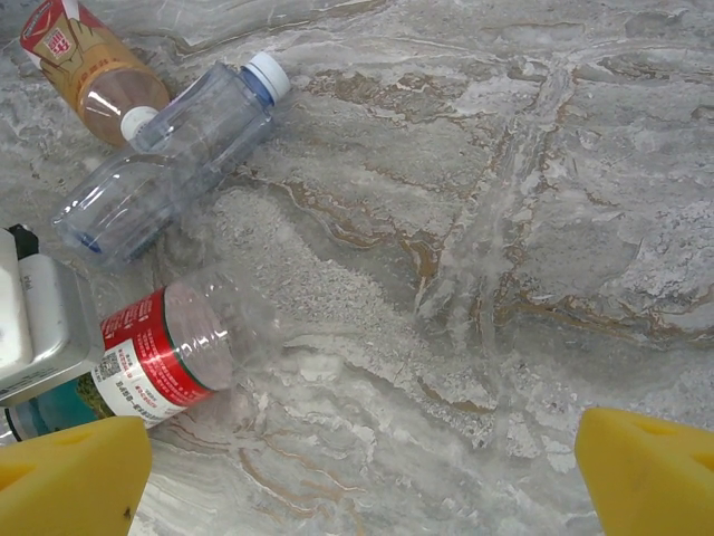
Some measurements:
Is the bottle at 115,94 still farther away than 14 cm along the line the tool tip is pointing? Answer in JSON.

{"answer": true}

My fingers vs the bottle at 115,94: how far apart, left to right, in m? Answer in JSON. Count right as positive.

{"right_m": -0.173}

